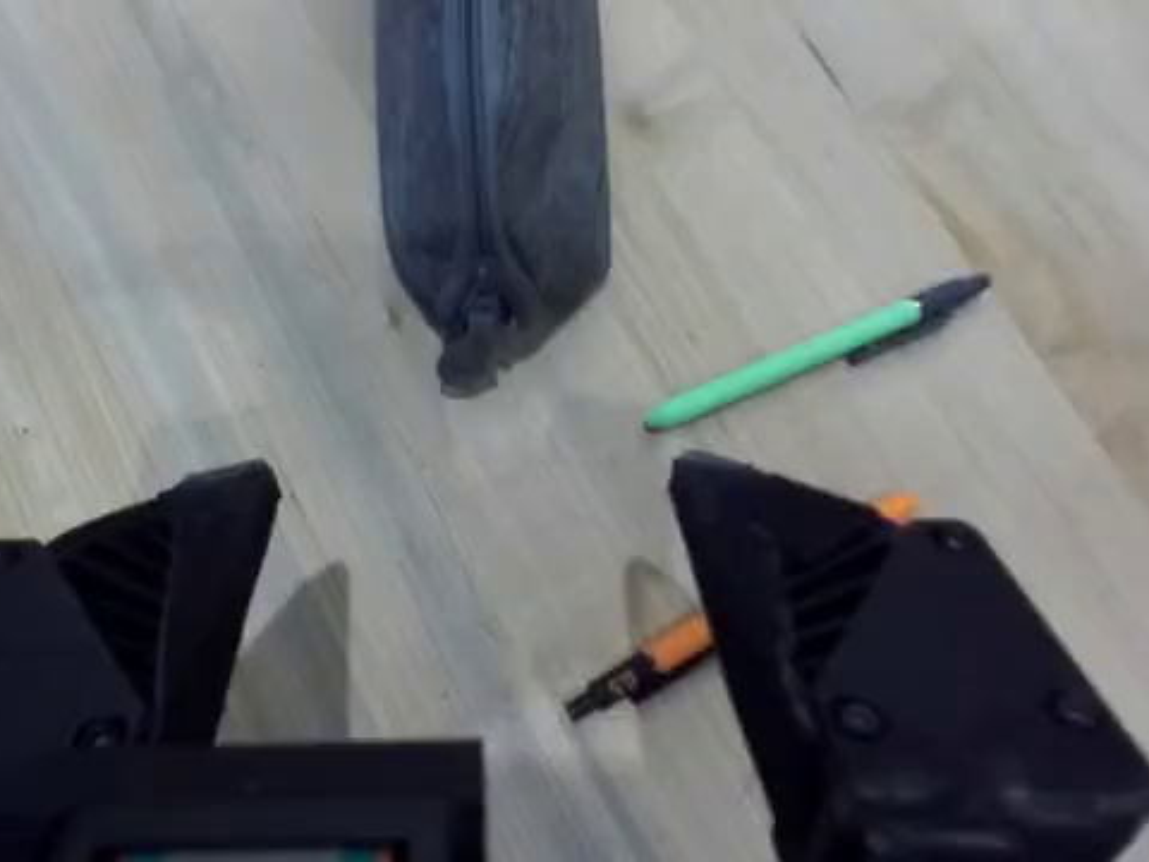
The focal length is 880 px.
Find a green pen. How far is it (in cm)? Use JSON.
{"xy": [908, 319], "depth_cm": 32.8}
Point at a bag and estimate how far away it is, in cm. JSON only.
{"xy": [494, 140], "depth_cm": 25.7}
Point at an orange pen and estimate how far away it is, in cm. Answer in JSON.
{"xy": [669, 654], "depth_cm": 29.1}
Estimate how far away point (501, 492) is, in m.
0.315
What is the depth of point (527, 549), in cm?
31.0
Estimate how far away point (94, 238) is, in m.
0.335
